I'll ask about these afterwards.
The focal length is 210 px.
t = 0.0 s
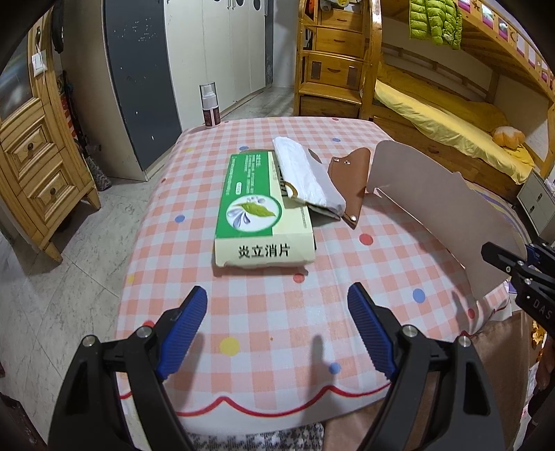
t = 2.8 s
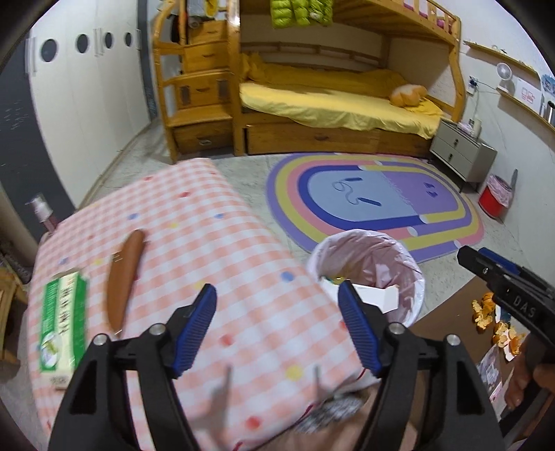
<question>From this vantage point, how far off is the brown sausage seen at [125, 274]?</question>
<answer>20.6 cm</answer>
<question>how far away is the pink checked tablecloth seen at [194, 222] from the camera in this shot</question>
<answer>28.4 cm</answer>
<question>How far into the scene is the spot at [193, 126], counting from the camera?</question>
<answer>116.1 cm</answer>
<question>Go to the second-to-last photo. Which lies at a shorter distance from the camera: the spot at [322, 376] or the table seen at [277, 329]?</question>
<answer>The spot at [322, 376]</answer>
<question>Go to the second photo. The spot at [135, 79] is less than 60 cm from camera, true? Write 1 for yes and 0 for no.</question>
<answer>0</answer>
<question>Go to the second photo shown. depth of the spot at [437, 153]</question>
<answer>127.2 cm</answer>
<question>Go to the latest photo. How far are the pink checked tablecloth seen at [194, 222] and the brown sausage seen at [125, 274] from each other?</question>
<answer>12.1 cm</answer>
